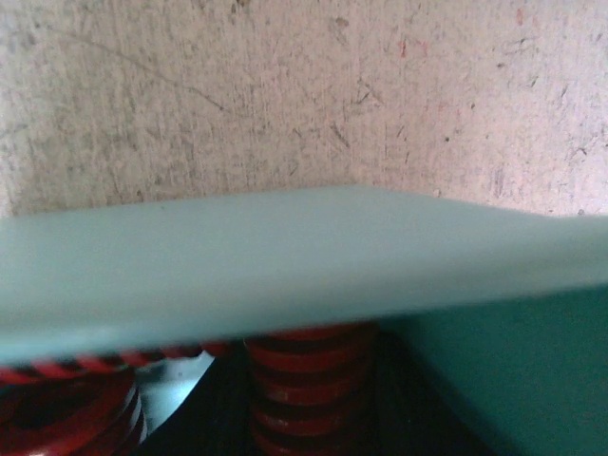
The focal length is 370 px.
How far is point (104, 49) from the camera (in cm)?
7.9
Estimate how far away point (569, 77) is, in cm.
9.3
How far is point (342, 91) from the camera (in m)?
0.087
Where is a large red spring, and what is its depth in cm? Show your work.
Position in the image: (311, 401)
Edges: (254, 394), (371, 388)
Span in pixels = sqrt((371 - 254)**2 + (394 - 388)**2) = 117 px
Physical span ~ 2.5 cm
Depth = focal length * physical span / span in pixels = 370 * 2.5 / 117 = 7.9 cm
